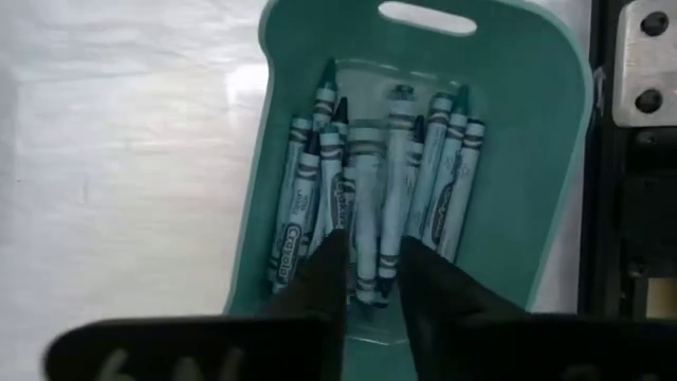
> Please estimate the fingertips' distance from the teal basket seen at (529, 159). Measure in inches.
2.8 inches
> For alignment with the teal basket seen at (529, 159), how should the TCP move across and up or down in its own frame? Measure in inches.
right 2.4 inches / up 0.9 inches
